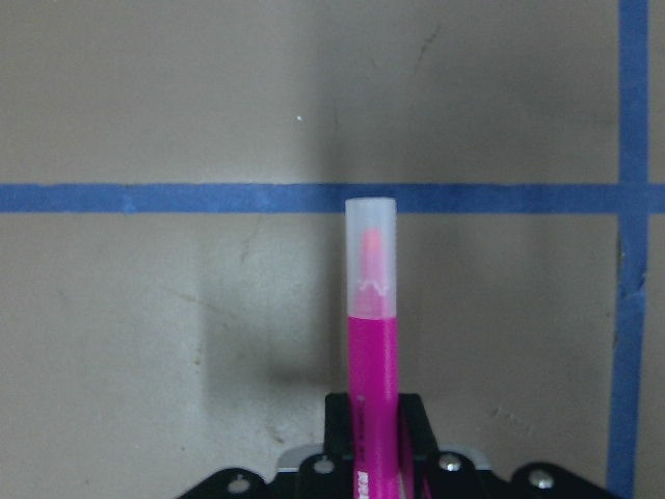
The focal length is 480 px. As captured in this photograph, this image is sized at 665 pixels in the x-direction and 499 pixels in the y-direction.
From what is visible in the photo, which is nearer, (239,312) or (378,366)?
(378,366)

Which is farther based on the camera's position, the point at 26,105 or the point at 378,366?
the point at 26,105

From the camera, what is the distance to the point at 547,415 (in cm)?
16.8

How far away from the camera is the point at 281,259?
165mm

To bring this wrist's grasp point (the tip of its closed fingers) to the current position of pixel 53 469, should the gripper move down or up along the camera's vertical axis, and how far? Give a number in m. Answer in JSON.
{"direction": "down", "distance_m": 0.019}

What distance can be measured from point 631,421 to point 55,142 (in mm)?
221

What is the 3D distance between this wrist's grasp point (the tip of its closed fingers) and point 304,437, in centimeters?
2.5

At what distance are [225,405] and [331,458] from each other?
6.3cm

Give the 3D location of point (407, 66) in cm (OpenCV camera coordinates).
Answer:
(2.4, -6.3, 16.2)

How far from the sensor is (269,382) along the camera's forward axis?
0.546 ft

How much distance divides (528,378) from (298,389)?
0.080m

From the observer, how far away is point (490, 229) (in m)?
0.165

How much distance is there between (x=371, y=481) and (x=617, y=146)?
0.137m

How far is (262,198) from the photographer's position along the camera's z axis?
0.164 meters

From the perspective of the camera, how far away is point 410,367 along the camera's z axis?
167mm

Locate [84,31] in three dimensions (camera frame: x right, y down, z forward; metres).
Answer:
(-0.084, -0.074, 0.161)

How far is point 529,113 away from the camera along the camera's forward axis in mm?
163

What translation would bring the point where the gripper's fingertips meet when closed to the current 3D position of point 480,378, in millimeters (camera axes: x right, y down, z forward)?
(38, -13, 7)

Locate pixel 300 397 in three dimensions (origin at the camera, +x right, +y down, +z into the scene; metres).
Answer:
(-0.012, 0.051, 0.167)

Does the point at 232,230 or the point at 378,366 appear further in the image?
the point at 232,230

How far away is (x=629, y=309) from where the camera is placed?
0.547 ft

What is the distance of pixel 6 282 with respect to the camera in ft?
0.540

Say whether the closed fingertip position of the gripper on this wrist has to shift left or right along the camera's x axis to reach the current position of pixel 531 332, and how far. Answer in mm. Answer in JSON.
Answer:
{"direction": "right", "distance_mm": 55}

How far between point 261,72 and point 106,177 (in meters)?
0.063

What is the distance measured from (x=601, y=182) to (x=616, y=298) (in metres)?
0.041
